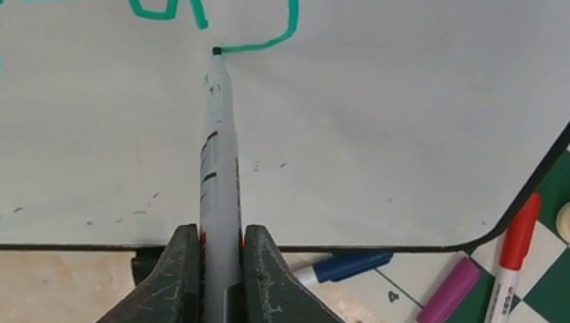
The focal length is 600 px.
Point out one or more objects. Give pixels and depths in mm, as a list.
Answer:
- white marker (217, 151): 152 mm

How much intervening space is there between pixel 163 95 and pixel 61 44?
3.7 cm

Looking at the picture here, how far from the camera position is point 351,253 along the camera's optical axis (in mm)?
310

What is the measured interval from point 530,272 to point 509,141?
0.423 feet

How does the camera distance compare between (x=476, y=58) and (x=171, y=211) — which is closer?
(x=476, y=58)

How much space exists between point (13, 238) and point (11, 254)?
0.038 m

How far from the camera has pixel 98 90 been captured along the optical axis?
0.638ft

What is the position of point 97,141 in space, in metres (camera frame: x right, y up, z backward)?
(-0.069, 0.007, -0.216)

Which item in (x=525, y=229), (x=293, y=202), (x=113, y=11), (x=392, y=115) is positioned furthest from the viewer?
(x=525, y=229)

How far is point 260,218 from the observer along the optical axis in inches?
10.47

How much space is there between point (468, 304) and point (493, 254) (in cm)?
3.0

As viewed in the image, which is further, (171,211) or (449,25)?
(171,211)

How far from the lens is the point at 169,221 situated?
0.265m

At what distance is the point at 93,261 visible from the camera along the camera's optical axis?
30.8 cm

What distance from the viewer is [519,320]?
328 mm

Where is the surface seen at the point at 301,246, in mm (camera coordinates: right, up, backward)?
(7, -41, -291)

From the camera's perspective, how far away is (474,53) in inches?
7.37

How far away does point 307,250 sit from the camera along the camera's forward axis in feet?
0.978
